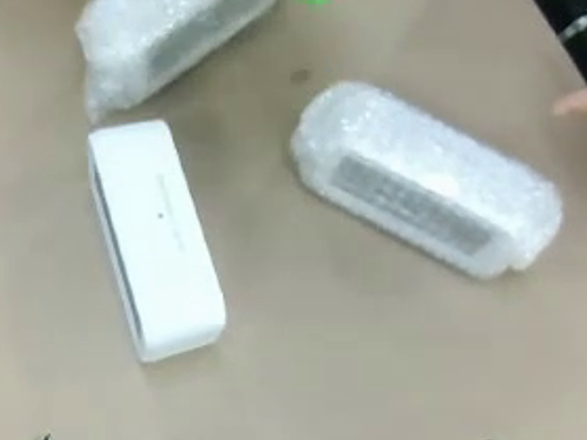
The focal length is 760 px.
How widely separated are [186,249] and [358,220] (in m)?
0.151

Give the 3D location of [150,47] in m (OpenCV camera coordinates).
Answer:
(-0.088, -0.108, 0.463)

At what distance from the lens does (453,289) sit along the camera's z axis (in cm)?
51.9

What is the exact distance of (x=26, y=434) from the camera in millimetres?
425

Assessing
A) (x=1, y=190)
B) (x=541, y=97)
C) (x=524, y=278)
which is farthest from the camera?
(x=541, y=97)

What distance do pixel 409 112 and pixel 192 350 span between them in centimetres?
20.1

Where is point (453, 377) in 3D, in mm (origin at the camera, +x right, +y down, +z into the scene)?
(107, 104, 495)

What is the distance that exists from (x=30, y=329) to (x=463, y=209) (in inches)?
10.90

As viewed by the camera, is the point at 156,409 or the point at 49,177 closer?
the point at 156,409

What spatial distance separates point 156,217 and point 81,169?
4.24 inches

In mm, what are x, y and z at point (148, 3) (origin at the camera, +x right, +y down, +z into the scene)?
(-90, -138, 466)

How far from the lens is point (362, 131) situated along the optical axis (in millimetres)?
463

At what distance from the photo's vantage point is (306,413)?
1.529 ft

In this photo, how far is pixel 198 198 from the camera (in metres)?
0.506

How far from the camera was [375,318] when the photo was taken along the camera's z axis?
19.64 inches

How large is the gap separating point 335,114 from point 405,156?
1.95 inches

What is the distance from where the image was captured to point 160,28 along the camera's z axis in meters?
0.463

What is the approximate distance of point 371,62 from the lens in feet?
1.896

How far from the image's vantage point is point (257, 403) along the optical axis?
18.20 inches

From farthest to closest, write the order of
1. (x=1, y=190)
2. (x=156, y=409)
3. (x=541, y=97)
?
(x=541, y=97) → (x=1, y=190) → (x=156, y=409)

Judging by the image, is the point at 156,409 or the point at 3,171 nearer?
the point at 156,409

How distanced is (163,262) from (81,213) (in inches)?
4.14

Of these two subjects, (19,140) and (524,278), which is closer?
(19,140)
